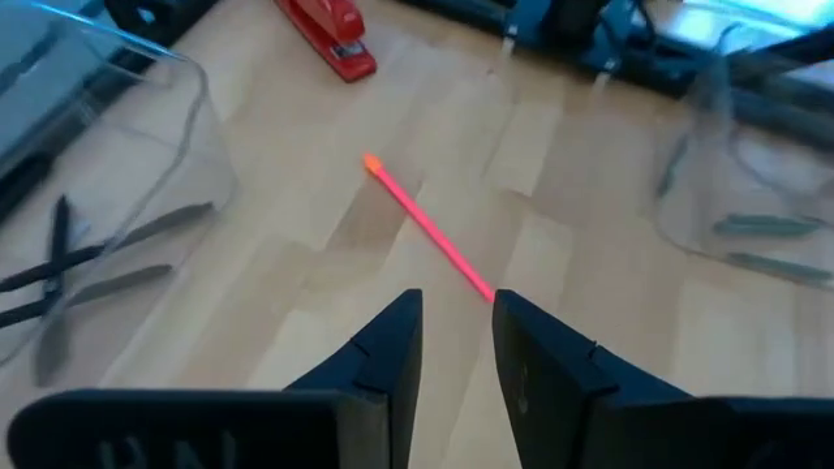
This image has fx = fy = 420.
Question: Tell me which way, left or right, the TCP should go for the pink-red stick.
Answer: Left

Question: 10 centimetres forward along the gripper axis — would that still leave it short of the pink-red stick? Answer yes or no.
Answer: Yes

